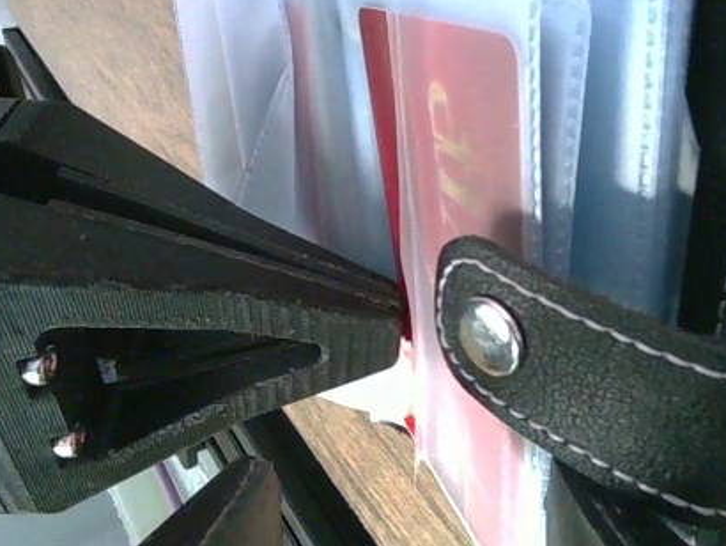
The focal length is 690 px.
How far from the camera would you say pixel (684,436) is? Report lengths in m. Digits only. 0.068
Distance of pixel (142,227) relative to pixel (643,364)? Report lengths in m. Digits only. 0.085
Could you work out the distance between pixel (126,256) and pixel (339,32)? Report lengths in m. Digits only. 0.052
